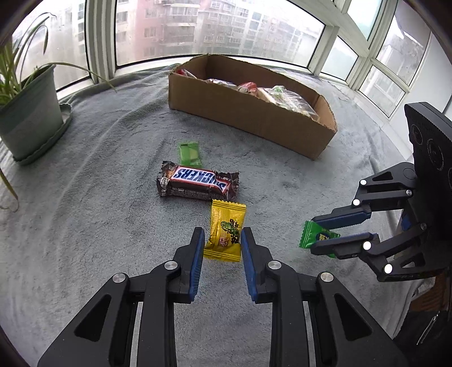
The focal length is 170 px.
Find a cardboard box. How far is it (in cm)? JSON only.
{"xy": [292, 130], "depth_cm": 21.0}
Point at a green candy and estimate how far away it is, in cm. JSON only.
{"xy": [313, 232], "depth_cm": 12.4}
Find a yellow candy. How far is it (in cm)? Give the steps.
Position in the image: (228, 216)
Edges: (221, 259), (230, 202)
Apparent span = sqrt((230 - 221)^2 + (259 - 202)^2) = 58 px
Real span ≈ 4.2 cm
Depth = focal length * real span / apparent span = 170 * 4.2 / 58 = 12.3 cm
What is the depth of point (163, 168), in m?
0.17
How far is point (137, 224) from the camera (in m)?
0.14
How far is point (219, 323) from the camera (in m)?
0.11
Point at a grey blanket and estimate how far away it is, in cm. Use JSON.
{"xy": [91, 218], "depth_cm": 13.3}
